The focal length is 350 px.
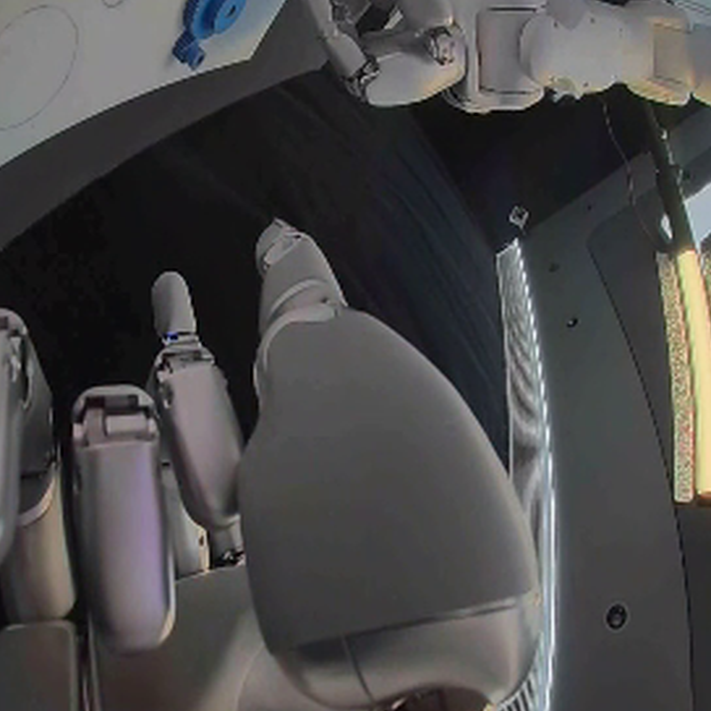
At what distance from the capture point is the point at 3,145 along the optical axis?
116 mm

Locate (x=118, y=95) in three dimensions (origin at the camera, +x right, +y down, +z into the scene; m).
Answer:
(-0.166, -0.160, 0.192)

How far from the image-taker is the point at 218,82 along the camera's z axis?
0.370 meters

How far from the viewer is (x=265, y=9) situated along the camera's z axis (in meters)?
0.289

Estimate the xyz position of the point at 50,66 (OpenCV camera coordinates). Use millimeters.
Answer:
(-155, -130, 115)

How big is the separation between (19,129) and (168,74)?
14.2 cm

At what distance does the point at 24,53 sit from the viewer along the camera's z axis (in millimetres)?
93

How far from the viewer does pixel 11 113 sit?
0.108 m

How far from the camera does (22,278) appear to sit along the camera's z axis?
196mm

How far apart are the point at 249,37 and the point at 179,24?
147 millimetres

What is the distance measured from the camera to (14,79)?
9.6 cm

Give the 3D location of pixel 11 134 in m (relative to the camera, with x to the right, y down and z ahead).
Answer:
(-0.186, -0.105, 0.117)

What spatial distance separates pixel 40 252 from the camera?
0.210 m

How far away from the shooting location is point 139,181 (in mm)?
310
